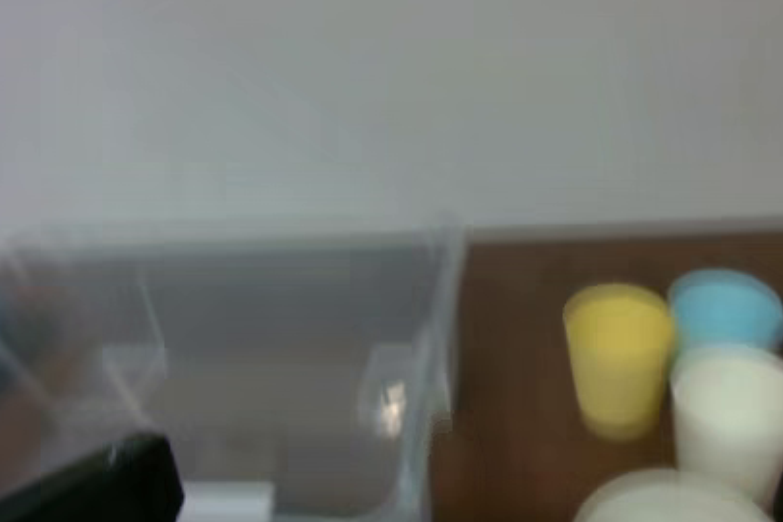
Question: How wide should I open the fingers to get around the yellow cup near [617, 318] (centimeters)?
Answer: ~6.6 centimeters

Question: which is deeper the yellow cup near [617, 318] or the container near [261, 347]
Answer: The container

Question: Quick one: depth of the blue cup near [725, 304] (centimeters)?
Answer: ~45.9 centimeters

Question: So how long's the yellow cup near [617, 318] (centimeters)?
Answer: ~11.1 centimeters

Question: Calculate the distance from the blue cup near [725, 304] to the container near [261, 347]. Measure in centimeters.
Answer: ~38.1 centimeters

